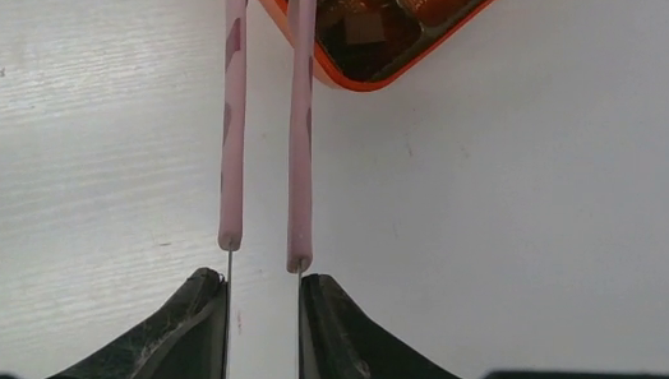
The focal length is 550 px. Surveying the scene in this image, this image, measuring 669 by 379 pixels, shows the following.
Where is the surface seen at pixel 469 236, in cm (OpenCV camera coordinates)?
(8.1, 2.9, 34.6)

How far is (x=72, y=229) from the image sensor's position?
11.77 inches

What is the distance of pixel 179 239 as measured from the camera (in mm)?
312

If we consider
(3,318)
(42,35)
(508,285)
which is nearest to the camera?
(42,35)

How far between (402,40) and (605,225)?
19.3 cm

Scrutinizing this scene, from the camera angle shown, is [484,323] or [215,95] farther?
[484,323]

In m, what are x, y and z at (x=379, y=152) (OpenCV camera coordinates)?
(0.025, -0.021, 0.324)

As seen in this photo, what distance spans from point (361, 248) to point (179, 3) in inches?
6.80

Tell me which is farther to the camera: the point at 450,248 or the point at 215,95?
the point at 450,248

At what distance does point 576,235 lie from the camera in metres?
0.360

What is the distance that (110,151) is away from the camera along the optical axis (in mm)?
295

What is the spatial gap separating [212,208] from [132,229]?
1.88 inches

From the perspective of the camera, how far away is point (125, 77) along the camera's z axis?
11.36 inches

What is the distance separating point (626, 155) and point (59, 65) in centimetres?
33.3

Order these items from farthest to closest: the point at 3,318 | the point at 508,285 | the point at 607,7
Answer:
the point at 508,285, the point at 607,7, the point at 3,318

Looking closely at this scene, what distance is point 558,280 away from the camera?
1.196 ft

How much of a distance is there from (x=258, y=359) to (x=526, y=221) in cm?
18.6

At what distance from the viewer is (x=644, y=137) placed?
0.354 m

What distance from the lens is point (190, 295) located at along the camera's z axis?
11.2 cm

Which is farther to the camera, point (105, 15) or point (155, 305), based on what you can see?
point (155, 305)

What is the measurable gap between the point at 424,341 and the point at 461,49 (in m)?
0.180

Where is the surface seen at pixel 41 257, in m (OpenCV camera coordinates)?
(-0.169, 0.039, 0.299)

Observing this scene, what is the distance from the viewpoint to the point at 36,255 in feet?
0.978
